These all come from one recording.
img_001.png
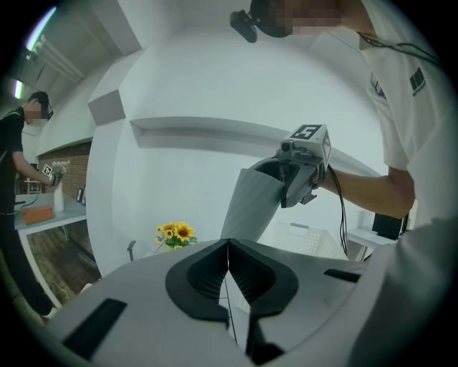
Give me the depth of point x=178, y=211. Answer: 710 mm
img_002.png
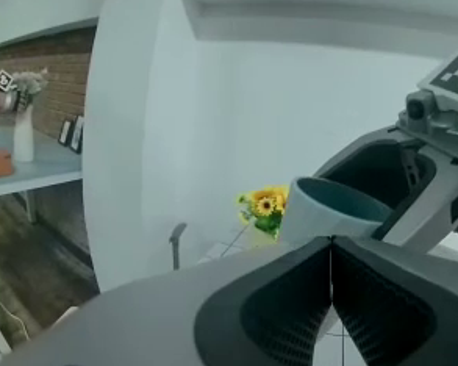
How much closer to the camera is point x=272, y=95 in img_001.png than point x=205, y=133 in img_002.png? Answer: 372 mm
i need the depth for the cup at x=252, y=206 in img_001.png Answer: 146 mm
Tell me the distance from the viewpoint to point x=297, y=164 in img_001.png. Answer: 176 mm
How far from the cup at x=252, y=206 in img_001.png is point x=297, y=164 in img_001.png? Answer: 118 mm
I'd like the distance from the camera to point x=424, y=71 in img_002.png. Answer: 478 mm
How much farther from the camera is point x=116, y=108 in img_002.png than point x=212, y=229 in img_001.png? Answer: 182 mm
